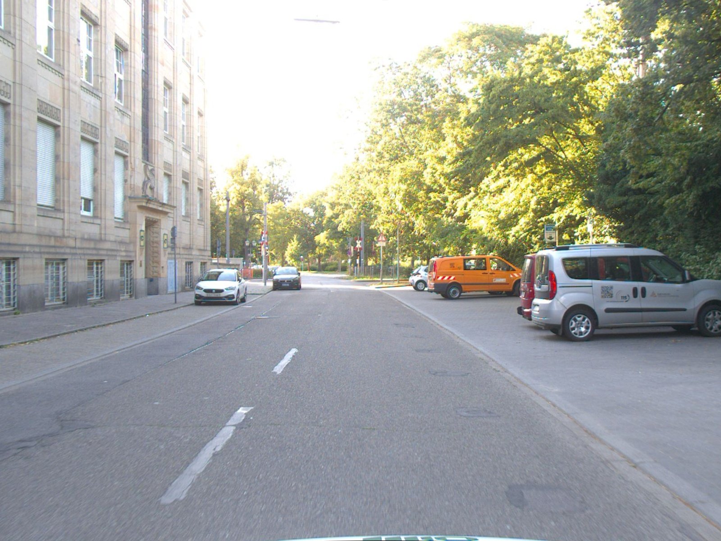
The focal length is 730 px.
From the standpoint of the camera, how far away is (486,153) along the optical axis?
2683cm

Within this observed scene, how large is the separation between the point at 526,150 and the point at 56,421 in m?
27.2

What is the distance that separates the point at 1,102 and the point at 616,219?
1961 centimetres

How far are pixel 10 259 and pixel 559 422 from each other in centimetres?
1815

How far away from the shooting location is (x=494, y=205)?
35.6 metres

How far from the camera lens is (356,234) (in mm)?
74685

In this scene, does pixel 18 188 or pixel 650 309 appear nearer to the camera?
pixel 650 309

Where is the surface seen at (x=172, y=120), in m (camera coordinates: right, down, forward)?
(-9.56, -7.30, 37.39)

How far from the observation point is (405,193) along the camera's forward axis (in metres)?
50.5

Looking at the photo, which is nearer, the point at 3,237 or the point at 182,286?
the point at 3,237

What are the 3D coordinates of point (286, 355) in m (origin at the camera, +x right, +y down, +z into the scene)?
(-1.28, 1.41, 12.67)

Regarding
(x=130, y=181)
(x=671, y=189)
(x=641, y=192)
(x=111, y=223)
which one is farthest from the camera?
(x=130, y=181)

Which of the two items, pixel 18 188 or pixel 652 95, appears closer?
pixel 652 95

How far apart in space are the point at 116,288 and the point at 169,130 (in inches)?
453

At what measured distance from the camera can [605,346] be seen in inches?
523

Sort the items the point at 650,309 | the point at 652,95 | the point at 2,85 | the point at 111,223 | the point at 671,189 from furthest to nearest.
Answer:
the point at 111,223 > the point at 2,85 > the point at 671,189 > the point at 652,95 > the point at 650,309

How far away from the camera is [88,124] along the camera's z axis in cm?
2657

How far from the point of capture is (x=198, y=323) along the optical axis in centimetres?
2098

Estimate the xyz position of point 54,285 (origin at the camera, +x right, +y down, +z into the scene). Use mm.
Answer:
(-9992, 471, 24087)

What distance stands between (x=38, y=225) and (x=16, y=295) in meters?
2.44

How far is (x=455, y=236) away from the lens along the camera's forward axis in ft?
136

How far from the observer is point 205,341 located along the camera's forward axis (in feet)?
50.8

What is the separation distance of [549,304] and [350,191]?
47250 mm
